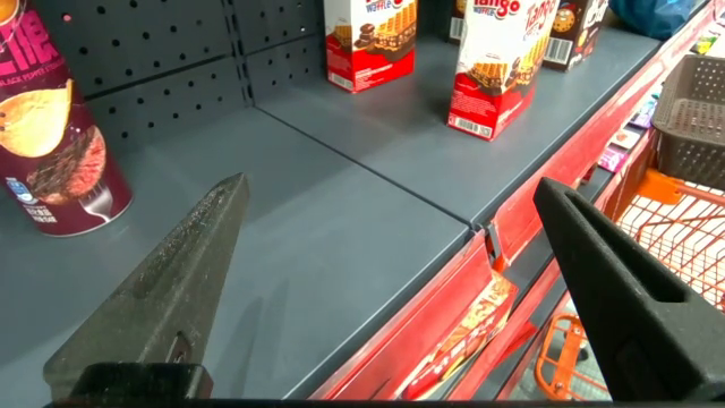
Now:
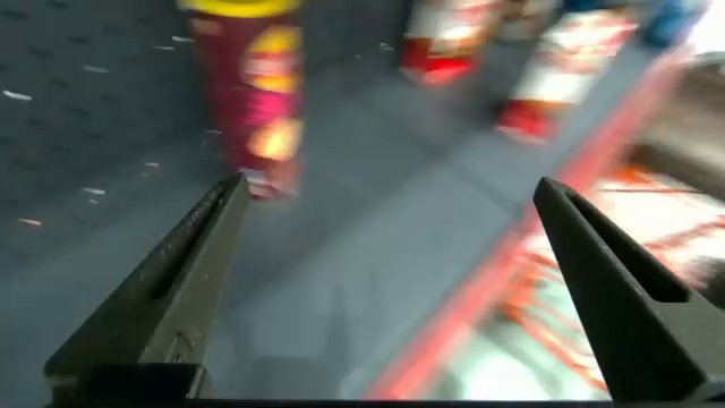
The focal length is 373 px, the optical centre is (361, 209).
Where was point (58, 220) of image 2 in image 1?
out of view
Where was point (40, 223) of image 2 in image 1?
out of view
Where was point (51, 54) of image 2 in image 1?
out of view
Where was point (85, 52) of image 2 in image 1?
out of view
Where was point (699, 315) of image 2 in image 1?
on the gripper
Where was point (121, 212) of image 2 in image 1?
out of view
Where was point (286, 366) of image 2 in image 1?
out of view
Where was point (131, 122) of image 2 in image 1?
out of view
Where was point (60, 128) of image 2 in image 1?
out of view
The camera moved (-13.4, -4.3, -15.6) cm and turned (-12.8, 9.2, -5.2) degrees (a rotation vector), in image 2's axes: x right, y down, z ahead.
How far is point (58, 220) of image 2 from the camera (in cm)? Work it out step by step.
In image 1: out of view, so can't triangulate
Estimated depth ≈ 32.2 cm
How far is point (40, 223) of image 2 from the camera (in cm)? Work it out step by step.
In image 1: out of view, so can't triangulate
Estimated depth ≈ 31.8 cm
